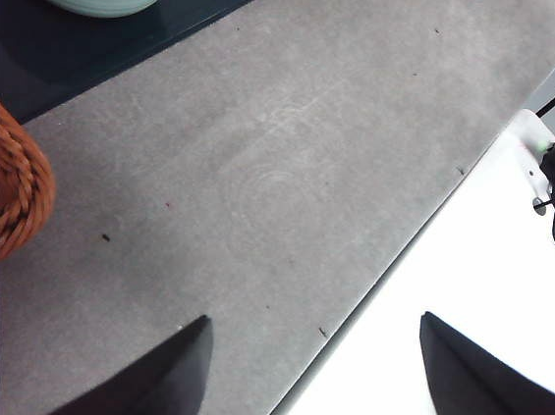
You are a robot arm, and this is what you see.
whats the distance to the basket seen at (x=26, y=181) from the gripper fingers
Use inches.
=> Something like 6.6 inches.
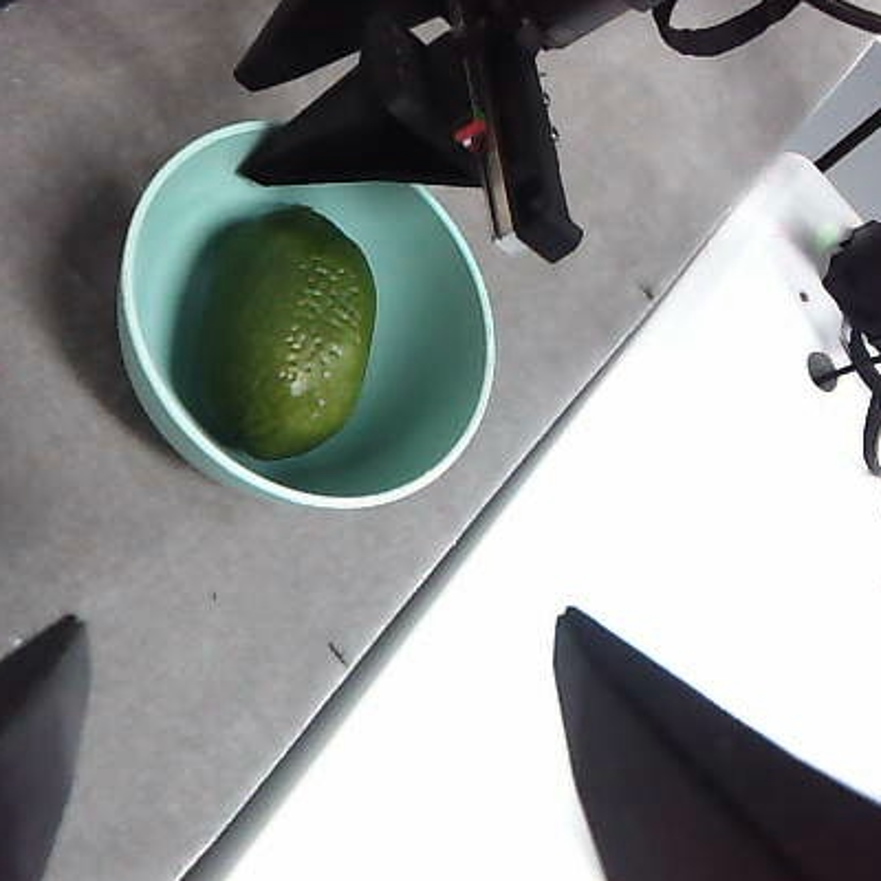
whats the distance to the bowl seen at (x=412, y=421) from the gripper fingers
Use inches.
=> Something like 7.7 inches.
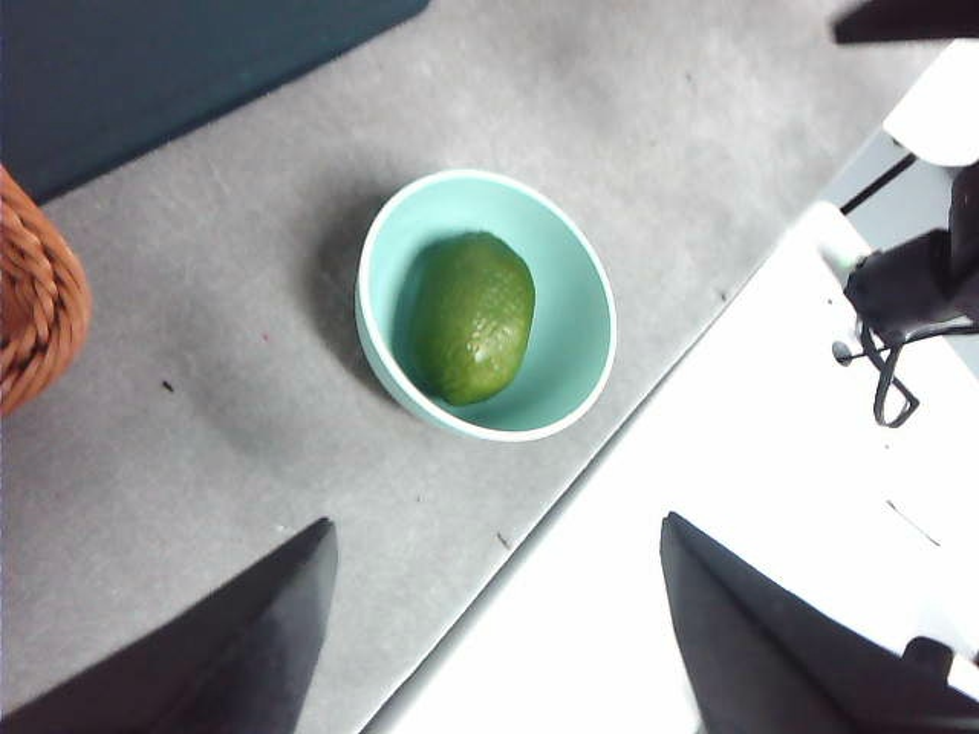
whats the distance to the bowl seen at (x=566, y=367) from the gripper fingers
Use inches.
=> Something like 7.9 inches.
